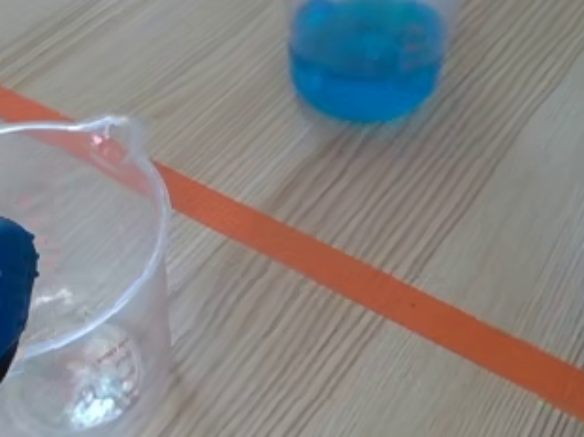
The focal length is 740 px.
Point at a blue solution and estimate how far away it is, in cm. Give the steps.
Location: (368, 51)
Edge pixels: (291, 57), (441, 57)
Size in pixels = 441 - 291 = 150 px
Actual size ≈ 7.2 cm
Depth = focal length × actual size / size in pixels = 740 × 7.2 / 150 = 35.5 cm
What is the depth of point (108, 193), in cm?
24.8
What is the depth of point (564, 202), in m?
0.334
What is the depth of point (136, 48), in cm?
42.4
